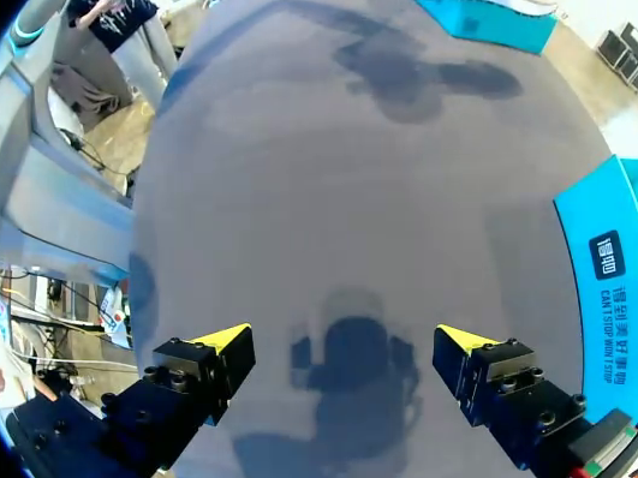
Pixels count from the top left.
1. Relative to the camera, is point (185,160) farther off than point (287,411)?
Yes.
2. Which sits in front relative to the camera, point (197,189) or point (242,75)?
point (197,189)
3. Point (328,248) — depth? Give it in millimetres. Number only.
276
4. Say the depth of point (410,51). Give it in millimetres. Number only.
352
5. From where this photo was taken, how far away is point (439,183)? Give it in millimetres. Number only.
278
6. Compute the norm of the vector from point (197,189) to point (242,75). Give it in millimetres. Number only.
241
